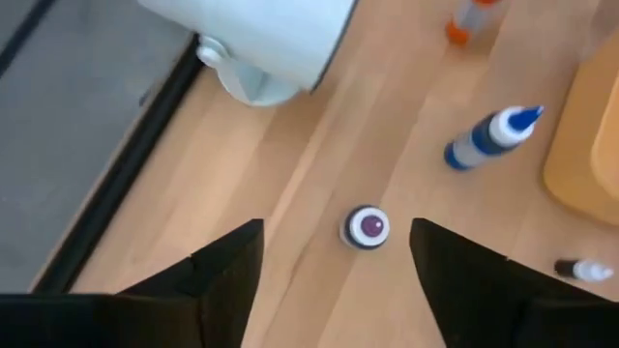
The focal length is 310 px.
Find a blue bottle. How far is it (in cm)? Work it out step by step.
Location: (488, 141)
Edge pixels: (485, 118), (503, 153)
Span in pixels = √((503 − 485)² + (153 − 118)²) = 39 px
Actual span ≈ 3.2 cm
Distance from the camera = focal length × actual span / span in pixels = 310 × 3.2 / 39 = 25.4 cm
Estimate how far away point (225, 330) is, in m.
0.070
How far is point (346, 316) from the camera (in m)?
0.298
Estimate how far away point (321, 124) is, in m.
0.336
